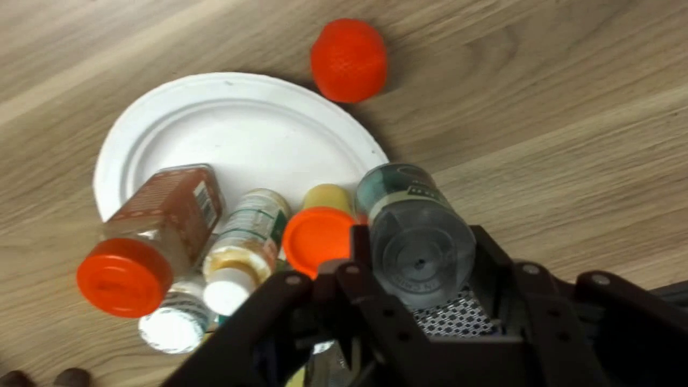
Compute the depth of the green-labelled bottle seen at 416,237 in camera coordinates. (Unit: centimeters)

Roughly 14.6 cm.

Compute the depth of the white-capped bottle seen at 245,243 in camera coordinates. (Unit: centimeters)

Roughly 23.4 cm.

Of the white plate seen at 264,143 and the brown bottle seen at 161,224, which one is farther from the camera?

The white plate.

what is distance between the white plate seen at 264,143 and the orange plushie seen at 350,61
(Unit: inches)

Roughly 3.8 in.

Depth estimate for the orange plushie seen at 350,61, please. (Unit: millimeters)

Roughly 205 mm.

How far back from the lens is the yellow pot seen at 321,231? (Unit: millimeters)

Roughly 245 mm.

